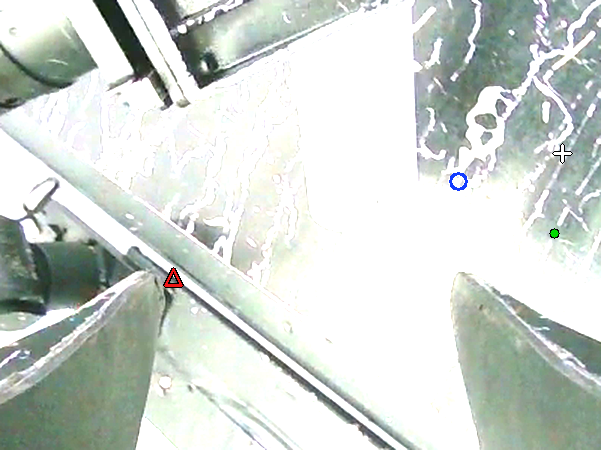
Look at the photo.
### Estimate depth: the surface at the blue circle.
372 mm, roughly.

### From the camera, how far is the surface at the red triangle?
Its depth is about 511 mm.

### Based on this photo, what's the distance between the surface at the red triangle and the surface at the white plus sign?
About 326 mm apart.

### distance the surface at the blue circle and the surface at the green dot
Best guess: 66 mm.

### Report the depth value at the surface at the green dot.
It's roughly 340 mm from the lens.

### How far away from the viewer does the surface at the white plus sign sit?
337 mm.

